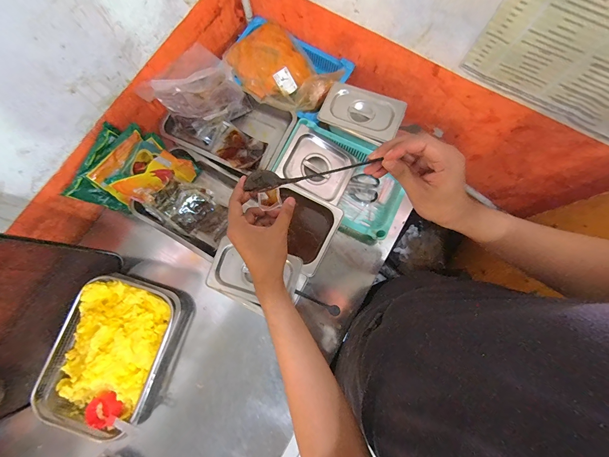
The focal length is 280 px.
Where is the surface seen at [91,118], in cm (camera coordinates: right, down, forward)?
(-42.4, -21.9, 55.9)

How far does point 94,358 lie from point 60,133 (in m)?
0.432

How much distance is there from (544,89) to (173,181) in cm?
79.1

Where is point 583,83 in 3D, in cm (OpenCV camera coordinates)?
(49.2, -25.5, 49.5)

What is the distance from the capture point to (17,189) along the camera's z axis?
50.7cm

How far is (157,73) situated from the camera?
62.8 centimetres

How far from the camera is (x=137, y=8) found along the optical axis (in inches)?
20.78

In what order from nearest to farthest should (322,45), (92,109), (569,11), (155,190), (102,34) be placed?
(569,11), (102,34), (92,109), (155,190), (322,45)

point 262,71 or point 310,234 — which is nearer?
point 310,234

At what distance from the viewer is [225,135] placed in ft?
2.181

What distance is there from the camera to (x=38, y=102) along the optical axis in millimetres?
464

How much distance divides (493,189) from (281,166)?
2.153 ft

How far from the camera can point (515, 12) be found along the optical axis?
0.458m

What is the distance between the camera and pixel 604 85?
18.96 inches

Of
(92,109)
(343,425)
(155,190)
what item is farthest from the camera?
(155,190)

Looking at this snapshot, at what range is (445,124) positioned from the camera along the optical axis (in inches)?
29.05

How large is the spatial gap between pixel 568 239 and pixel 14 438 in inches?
43.57

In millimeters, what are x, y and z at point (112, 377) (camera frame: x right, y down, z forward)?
(-376, 291, 550)

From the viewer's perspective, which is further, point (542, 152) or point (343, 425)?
point (542, 152)

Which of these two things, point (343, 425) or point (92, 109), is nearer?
point (343, 425)

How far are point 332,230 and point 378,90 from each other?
1.404 ft

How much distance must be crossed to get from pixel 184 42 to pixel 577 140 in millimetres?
891

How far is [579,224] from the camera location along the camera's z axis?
0.613 metres
